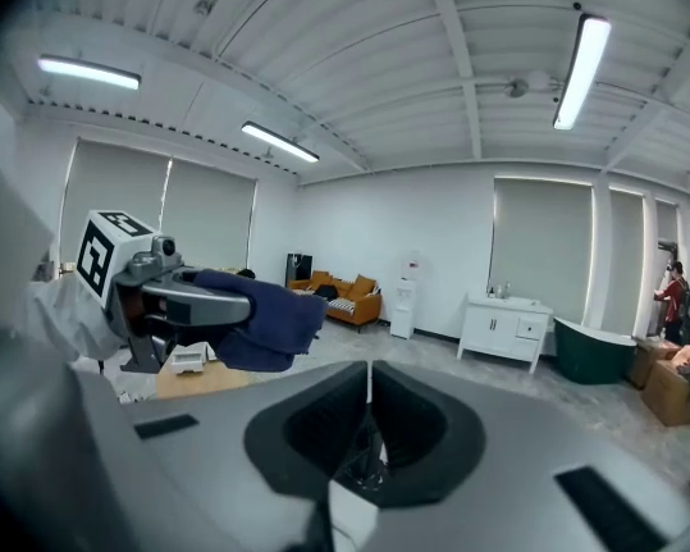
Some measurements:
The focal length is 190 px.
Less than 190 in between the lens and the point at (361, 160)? yes
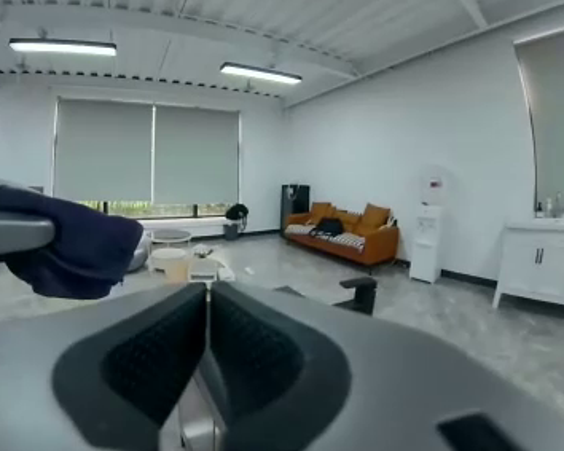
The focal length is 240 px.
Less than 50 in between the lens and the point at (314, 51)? no
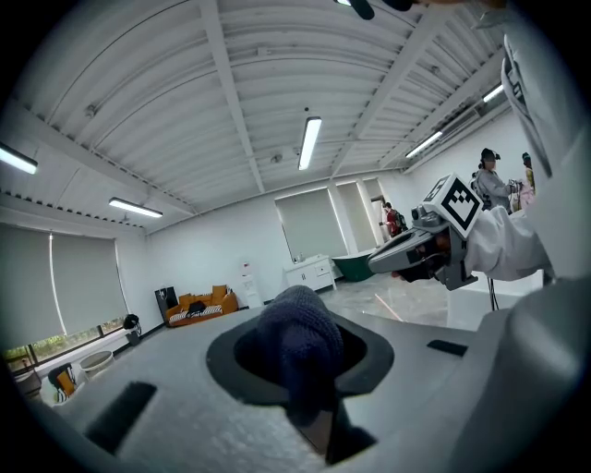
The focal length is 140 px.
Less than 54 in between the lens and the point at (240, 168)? no
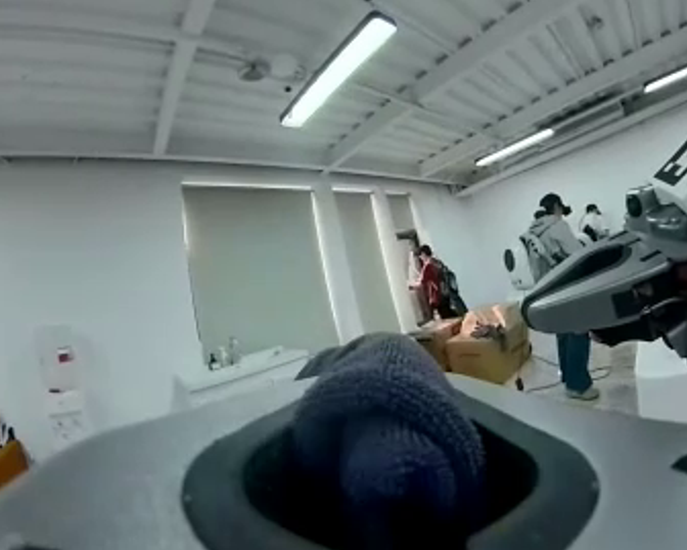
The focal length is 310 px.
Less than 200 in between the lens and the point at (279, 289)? yes
